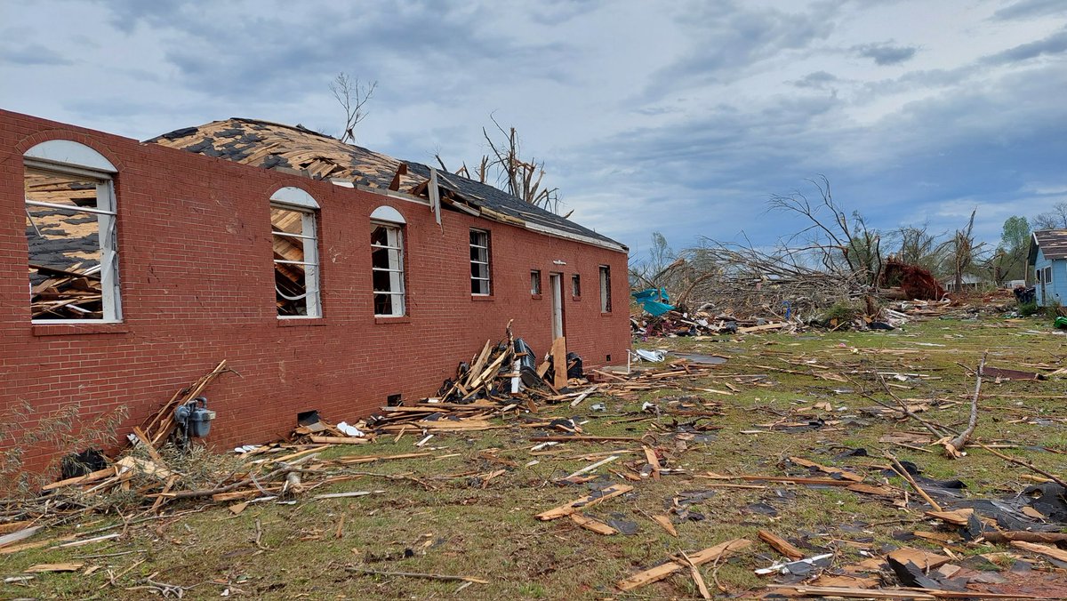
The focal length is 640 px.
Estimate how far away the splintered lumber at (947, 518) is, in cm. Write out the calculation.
Edge pixels: (925, 515), (973, 512)
Actual size ≈ 37.2 cm
Apparent size = √((973 − 925)² + (515 − 512)²) = 48 px
Depth = focal length × actual size ÷ apparent size = 640 × 37.2 ÷ 48 = 496.0 cm
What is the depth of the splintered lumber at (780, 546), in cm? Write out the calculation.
Edge pixels: (757, 531), (801, 558)
Actual size ≈ 37.1 cm
Apparent size = √((801 − 757)² + (558 − 531)²) = 52 px
Depth = focal length × actual size ÷ apparent size = 640 × 37.1 ÷ 52 = 456.6 cm
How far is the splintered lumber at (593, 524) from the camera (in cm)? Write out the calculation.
Edge pixels: (569, 515), (617, 534)
Actual size ≈ 42.1 cm
Apparent size = √((617 − 569)² + (534 − 515)²) = 52 px
Depth = focal length × actual size ÷ apparent size = 640 × 42.1 ÷ 52 = 518.2 cm
